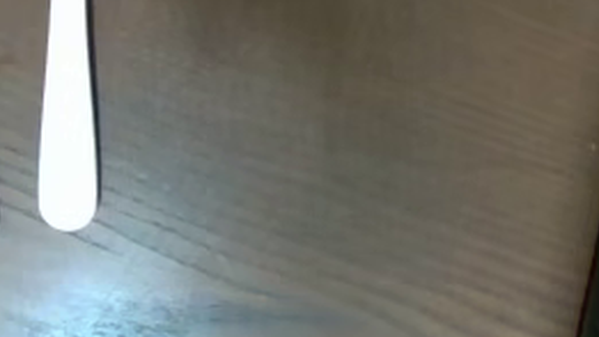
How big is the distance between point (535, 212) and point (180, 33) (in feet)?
0.543

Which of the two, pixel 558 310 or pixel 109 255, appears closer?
pixel 109 255

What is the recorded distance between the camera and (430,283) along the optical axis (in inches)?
12.45

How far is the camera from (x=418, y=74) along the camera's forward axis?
306mm

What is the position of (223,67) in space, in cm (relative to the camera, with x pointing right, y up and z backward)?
(-3.1, 4.1, -29.7)

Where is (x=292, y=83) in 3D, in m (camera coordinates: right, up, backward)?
(-0.003, 0.035, -0.301)

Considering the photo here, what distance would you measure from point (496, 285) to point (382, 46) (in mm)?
111

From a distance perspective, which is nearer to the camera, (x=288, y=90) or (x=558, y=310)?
(x=288, y=90)

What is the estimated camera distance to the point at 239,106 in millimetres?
299

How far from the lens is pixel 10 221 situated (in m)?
0.294

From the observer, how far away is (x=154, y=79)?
29.4 cm

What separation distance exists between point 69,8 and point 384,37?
0.126m

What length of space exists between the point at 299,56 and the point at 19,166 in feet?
0.390

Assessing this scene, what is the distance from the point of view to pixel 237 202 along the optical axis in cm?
30.3

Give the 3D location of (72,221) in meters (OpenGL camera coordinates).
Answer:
(-0.090, -0.021, -0.296)

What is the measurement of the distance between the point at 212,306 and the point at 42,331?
0.068 m

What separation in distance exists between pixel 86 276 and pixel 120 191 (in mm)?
37

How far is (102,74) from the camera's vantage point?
0.957ft

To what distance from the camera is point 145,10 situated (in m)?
0.291

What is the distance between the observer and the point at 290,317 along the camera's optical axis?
31.1 cm
